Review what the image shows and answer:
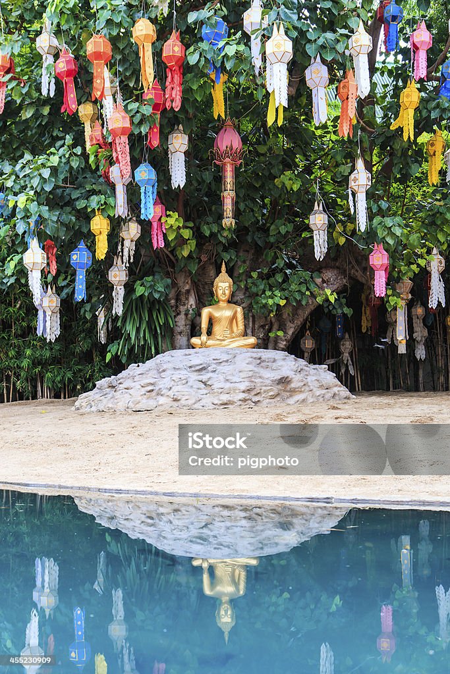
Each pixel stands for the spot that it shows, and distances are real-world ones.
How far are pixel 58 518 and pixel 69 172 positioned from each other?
485 cm

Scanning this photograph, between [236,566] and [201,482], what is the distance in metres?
1.51

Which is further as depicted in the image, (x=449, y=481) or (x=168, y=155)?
(x=168, y=155)

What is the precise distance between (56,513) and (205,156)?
594 centimetres

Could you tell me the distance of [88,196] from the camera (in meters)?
7.17

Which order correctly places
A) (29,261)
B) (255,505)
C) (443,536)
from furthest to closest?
1. (29,261)
2. (255,505)
3. (443,536)

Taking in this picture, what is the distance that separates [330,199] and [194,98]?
2395mm

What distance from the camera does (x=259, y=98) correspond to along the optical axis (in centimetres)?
605

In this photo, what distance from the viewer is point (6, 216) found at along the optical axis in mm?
7582

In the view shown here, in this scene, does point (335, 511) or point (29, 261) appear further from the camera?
point (29, 261)

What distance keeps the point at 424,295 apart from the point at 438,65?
3.69 m

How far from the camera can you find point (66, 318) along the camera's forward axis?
962cm

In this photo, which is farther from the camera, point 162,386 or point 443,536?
point 162,386

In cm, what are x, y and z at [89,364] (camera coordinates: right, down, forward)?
(-193, 39, 968)

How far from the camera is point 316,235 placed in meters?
7.44

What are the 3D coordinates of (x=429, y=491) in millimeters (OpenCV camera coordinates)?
(1113, 839, 3680)

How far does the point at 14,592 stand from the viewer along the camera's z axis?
7.77ft

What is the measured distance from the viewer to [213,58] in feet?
19.6

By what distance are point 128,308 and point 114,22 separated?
127 inches

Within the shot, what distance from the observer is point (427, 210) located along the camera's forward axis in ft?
25.5

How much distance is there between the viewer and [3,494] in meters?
4.00

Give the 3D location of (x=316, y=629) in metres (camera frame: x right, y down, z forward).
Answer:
(0.28, 0.89, 2.06)

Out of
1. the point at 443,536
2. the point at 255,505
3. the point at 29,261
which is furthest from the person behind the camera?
the point at 29,261
